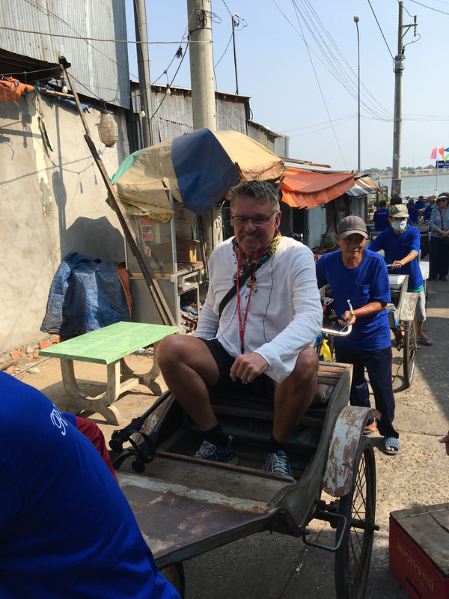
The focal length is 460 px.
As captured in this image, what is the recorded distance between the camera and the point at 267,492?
2.00 m

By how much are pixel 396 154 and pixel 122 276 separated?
573 inches

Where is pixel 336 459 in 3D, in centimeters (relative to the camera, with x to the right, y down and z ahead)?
(55, 79, 225)

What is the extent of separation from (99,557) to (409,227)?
5761 millimetres

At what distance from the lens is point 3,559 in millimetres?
1009

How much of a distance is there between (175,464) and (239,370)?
0.69 meters

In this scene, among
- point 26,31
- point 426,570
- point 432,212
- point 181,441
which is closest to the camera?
point 426,570

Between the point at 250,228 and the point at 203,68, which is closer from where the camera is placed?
the point at 250,228

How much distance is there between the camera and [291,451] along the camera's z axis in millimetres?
2637

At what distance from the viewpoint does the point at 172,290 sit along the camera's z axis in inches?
281

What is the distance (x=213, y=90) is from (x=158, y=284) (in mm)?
3234

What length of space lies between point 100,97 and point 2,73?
1772 millimetres

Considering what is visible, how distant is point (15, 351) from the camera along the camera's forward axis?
6.48 metres

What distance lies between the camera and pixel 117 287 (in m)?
7.17

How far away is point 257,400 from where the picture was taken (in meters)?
2.59

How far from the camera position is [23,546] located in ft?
3.30

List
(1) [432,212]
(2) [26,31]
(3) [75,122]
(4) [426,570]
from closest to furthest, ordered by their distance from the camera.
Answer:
(4) [426,570]
(2) [26,31]
(3) [75,122]
(1) [432,212]

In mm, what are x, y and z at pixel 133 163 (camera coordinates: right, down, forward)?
(-1401, -2093, 7023)

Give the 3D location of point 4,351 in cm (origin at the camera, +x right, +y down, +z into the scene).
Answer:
(-307, 72, 634)

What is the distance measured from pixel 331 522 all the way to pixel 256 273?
4.36 feet

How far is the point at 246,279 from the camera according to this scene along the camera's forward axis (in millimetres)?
2564

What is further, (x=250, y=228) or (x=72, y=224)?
(x=72, y=224)

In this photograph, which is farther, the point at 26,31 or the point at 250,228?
the point at 26,31
